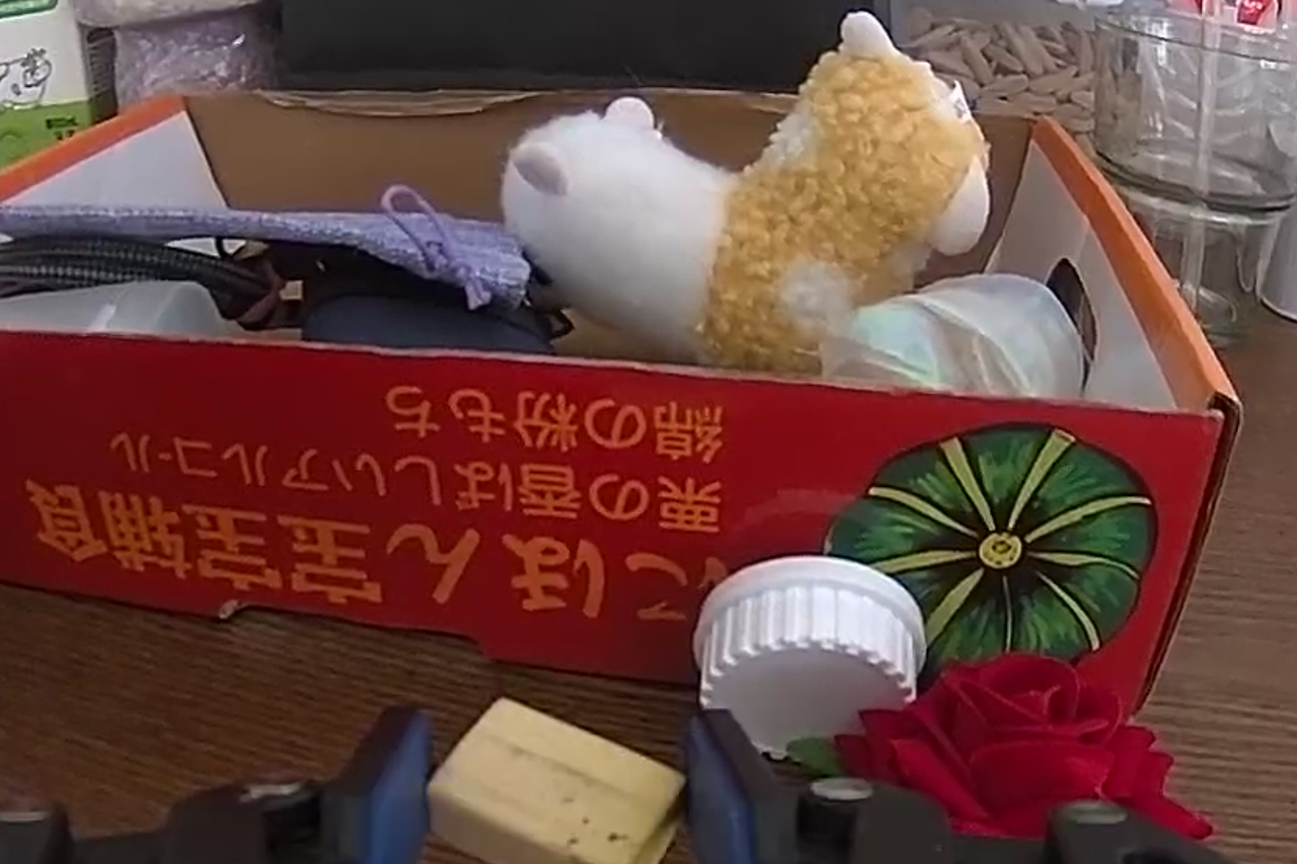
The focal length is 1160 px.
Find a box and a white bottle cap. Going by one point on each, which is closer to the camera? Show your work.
Box: pixel (397, 520), depth ≈ 21.7 cm
White bottle cap: pixel (805, 640), depth ≈ 18.5 cm
Depths: 18.5 < 21.7
Answer: white bottle cap
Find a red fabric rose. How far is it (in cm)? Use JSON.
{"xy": [1015, 738], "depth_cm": 16.3}
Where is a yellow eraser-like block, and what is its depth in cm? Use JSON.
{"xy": [555, 800], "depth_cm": 13.7}
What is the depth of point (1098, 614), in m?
0.192
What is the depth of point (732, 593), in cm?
19.7
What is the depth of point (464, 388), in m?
0.197
